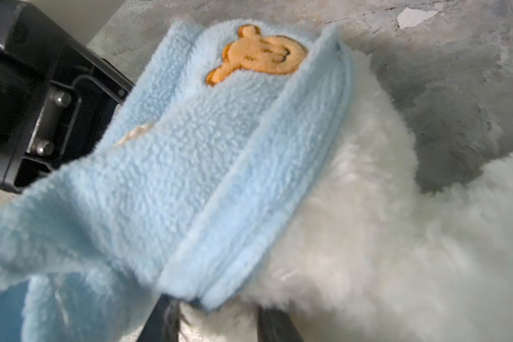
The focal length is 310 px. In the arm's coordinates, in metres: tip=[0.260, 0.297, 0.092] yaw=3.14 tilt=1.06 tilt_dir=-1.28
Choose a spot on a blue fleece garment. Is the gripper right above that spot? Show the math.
Blue fleece garment: pixel (165, 215)
Where the gripper would land: (212, 305)
Error right in the image: about 0.002 m
Error up in the image: about 0.018 m
Image right, in the arm's axes = (cos(yaw), sin(yaw)) = (cos(3.14), sin(3.14)) = (-1.000, 0.002)
Image up, in the arm's axes = (-sin(yaw), cos(yaw)) = (-0.002, -1.000)
Move = error right * image right + error up * image up = 0.002 * (-1.000, 0.002) + 0.018 * (-0.002, -1.000) = (-0.002, -0.018) m
New position = tip + move = (0.260, 0.297) + (-0.002, -0.018) = (0.258, 0.279) m
Distance to move = sqrt((-0.002)^2 + (-0.018)^2) = 0.018 m
Lined up (within 0.02 m)? 0.018 < 0.02, so yes
